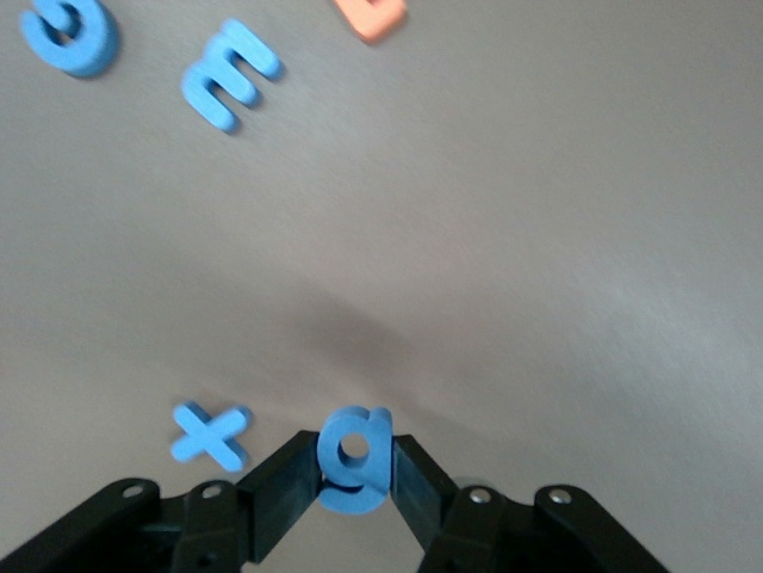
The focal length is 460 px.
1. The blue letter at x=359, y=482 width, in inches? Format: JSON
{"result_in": 0.9}
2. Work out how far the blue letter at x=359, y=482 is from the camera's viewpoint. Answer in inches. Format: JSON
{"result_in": 5.7}
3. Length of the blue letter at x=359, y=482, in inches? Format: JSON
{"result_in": 1.3}
